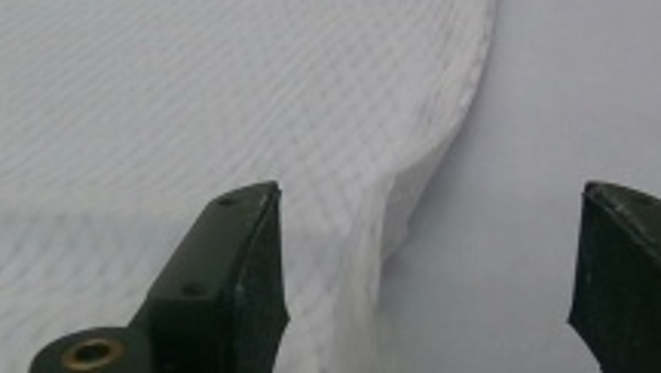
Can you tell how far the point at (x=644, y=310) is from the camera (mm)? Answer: 78 millimeters
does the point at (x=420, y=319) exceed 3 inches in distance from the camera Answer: yes
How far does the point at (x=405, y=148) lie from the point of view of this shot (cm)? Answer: 18.3 centimeters
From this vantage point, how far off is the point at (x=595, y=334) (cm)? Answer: 9.3 centimeters
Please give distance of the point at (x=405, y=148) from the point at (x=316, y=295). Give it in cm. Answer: 5.1 centimeters
